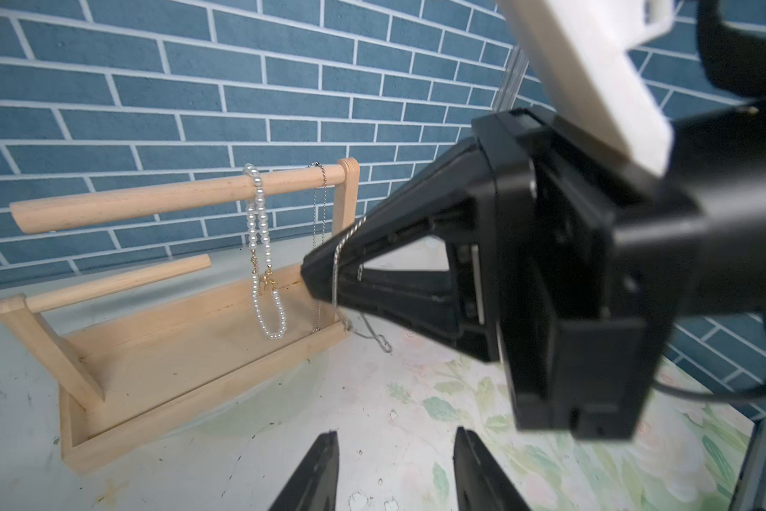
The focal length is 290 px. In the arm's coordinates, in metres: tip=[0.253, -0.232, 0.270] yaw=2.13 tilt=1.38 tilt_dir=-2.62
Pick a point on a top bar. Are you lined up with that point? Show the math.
Top bar: at (171, 203)
Spot straight below the gripper: below the image
Offset right in the image ≈ -0.144 m
Offset up in the image ≈ 0.128 m
Image right, in the arm's axes = (cos(yaw), sin(yaw)) = (cos(2.13), sin(2.13)) = (-0.531, 0.848)
Image up, in the arm's axes = (-sin(yaw), cos(yaw)) = (-0.848, -0.531)
Move = offset right × image right + offset up × image up = -0.144 × (-0.531, 0.848) + 0.128 × (-0.848, -0.531) = (-0.032, -0.190) m
Goal = tip + move = (0.253, -0.232) + (-0.032, -0.190) = (0.221, -0.422) m
Length of the move = √((-0.032)² + (-0.190)²) = 0.193 m
Lined up (within 0.02 m)? 0.193 ≥ 0.02, so no
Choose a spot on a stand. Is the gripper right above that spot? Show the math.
Stand: at (171, 352)
Spot straight below the gripper: below the image
Offset right in the image ≈ -0.238 m
Offset up in the image ≈ 0.190 m
Image right, in the arm's axes = (cos(yaw), sin(yaw)) = (cos(2.13), sin(2.13)) = (-0.531, 0.848)
Image up, in the arm's axes = (-sin(yaw), cos(yaw)) = (-0.848, -0.531)
Move = offset right × image right + offset up × image up = -0.238 × (-0.531, 0.848) + 0.190 × (-0.848, -0.531) = (-0.035, -0.303) m
Goal = tip + move = (0.253, -0.232) + (-0.035, -0.303) = (0.218, -0.535) m
Length of the move = √((-0.035)² + (-0.303)²) = 0.305 m
Lined up (within 0.02 m)? 0.305 ≥ 0.02, so no
